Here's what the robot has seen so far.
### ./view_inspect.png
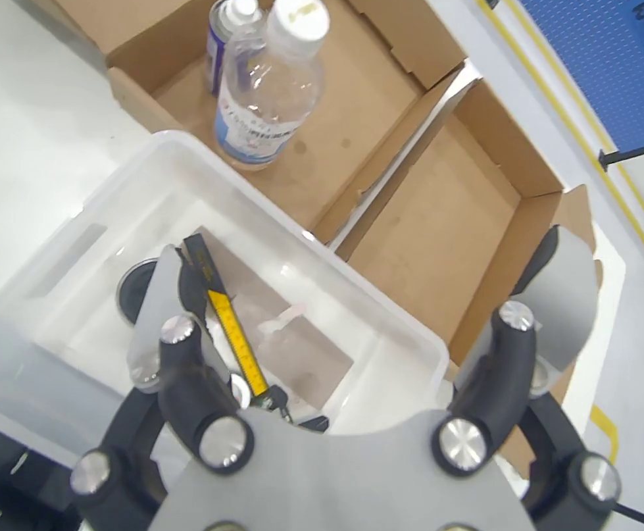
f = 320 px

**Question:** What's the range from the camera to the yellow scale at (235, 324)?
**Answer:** 0.302 m.

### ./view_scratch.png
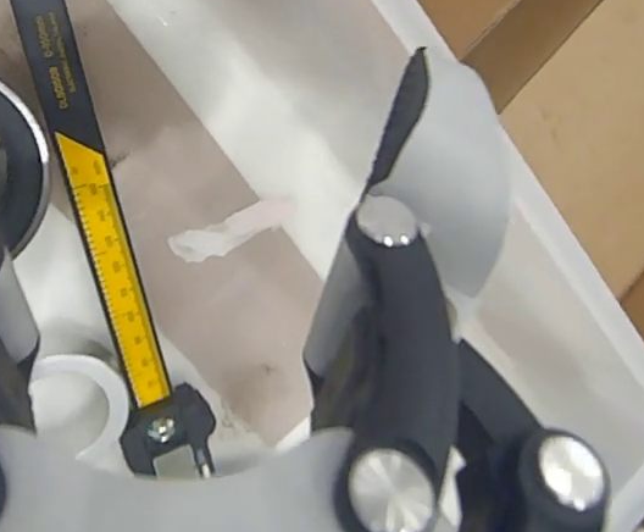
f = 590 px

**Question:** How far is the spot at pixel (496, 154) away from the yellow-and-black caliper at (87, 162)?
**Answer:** 0.124 m.

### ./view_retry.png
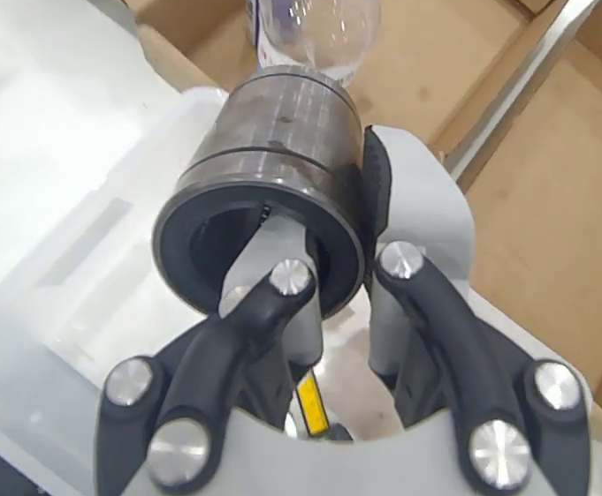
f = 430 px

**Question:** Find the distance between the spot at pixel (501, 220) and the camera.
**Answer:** 0.346 m.

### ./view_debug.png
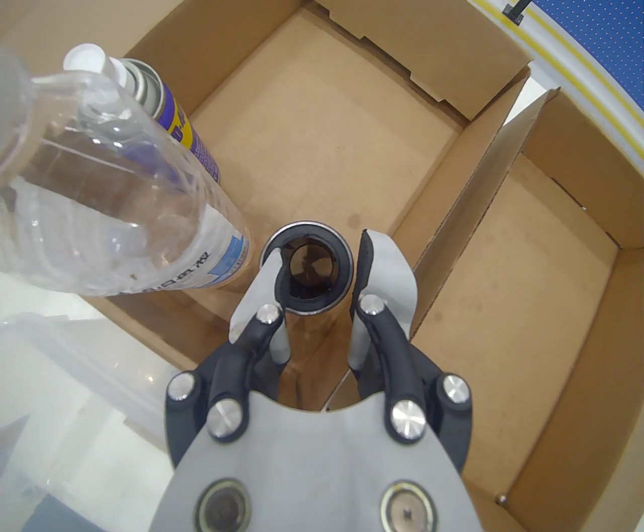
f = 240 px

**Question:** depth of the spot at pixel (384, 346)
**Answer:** 0.075 m.

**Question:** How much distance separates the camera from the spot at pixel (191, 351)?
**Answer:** 0.130 m.

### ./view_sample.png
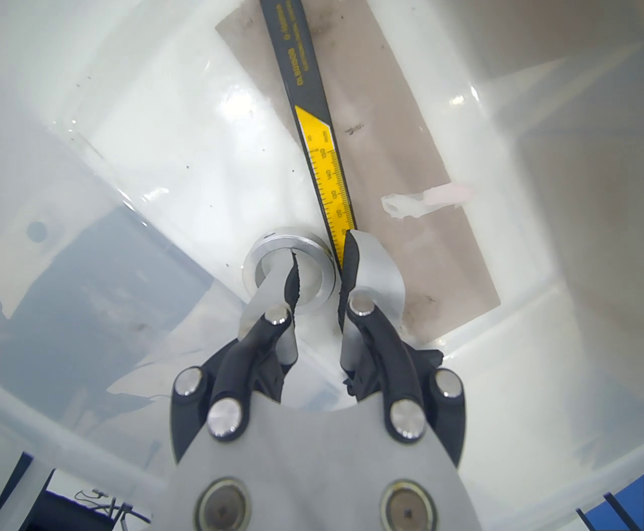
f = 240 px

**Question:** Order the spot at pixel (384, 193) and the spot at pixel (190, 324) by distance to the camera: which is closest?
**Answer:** The spot at pixel (384, 193).

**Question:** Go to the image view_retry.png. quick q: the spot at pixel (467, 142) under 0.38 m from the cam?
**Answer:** Yes.

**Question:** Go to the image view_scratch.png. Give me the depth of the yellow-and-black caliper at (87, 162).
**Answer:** 0.172 m.

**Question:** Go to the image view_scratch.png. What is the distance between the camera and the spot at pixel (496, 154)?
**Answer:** 0.098 m.

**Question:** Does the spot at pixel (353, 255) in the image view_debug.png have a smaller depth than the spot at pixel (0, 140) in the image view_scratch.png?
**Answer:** No.

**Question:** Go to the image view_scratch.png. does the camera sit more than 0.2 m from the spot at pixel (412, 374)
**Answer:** No.

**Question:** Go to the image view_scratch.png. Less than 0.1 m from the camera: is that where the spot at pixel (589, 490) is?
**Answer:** Yes.

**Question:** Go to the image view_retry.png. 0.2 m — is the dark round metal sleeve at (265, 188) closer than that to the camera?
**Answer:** Yes.

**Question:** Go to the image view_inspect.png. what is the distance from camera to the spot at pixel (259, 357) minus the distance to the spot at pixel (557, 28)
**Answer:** -1.230 m.

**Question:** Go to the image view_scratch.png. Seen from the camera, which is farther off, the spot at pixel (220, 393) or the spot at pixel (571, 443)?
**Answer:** The spot at pixel (220, 393).

